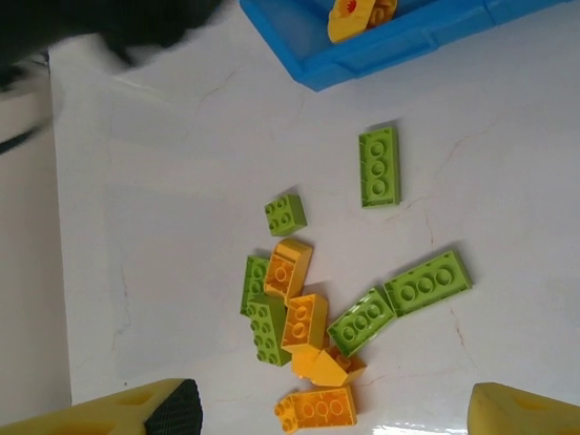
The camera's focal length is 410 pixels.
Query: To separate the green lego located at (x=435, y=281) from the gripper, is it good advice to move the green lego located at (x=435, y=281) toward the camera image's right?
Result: yes
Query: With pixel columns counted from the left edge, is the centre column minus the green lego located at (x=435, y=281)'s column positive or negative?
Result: negative
